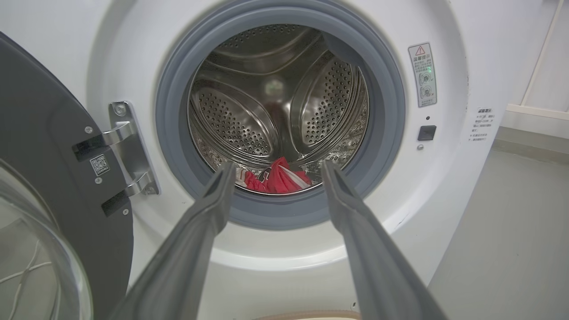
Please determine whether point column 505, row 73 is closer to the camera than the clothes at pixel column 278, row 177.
yes
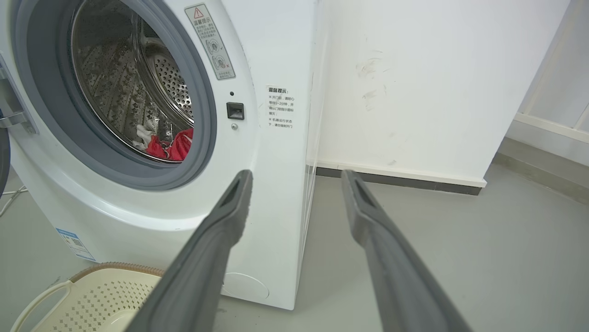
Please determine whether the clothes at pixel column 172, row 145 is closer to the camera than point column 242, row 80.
no
